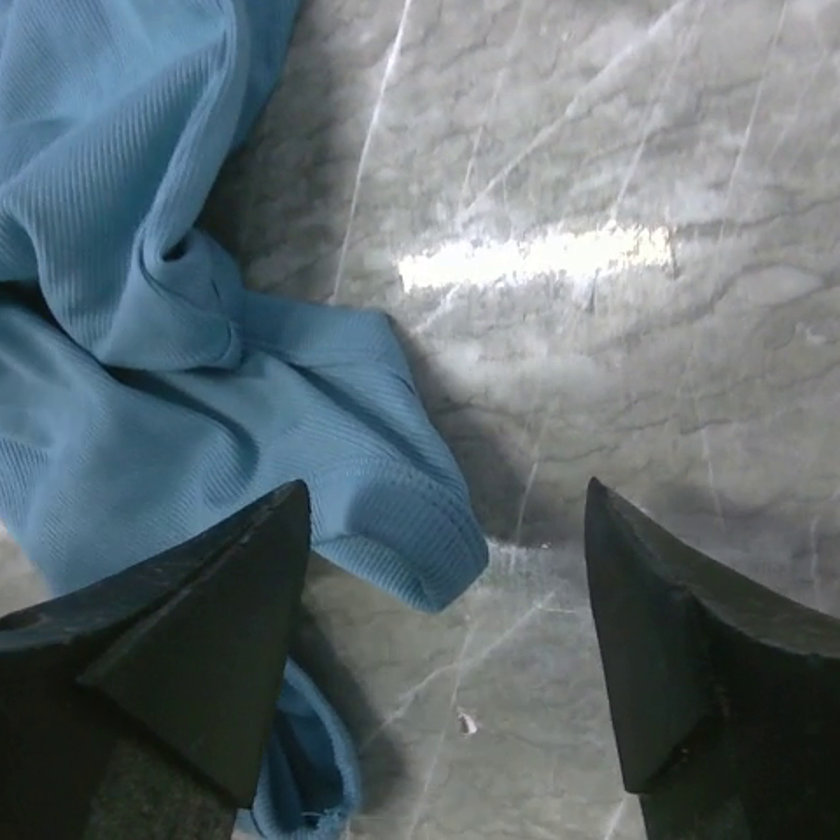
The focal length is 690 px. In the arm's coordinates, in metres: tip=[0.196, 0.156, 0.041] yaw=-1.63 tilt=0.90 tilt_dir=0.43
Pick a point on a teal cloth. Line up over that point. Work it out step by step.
Teal cloth: at (118, 394)
Where the gripper would land: (517, 475)
Error right in the picture ≈ -0.109 m
Error up in the picture ≈ 0.020 m
Picture right, in the arm's axes = (cos(yaw), sin(yaw)) = (cos(-1.63), sin(-1.63)) = (-0.059, -0.998)
Picture up, in the arm's axes = (-sin(yaw), cos(yaw)) = (0.998, -0.059)
Move = error right · picture right + error up · picture up = -0.109 · (-0.059, -0.998) + 0.020 · (0.998, -0.059) = (0.026, 0.108) m
Goal = tip + move = (0.196, 0.156) + (0.026, 0.108) = (0.222, 0.264) m
Distance to move = √(0.026² + 0.108²) = 0.111 m
Lined up already (within 0.02 m)? 0.111 ≥ 0.02, so no
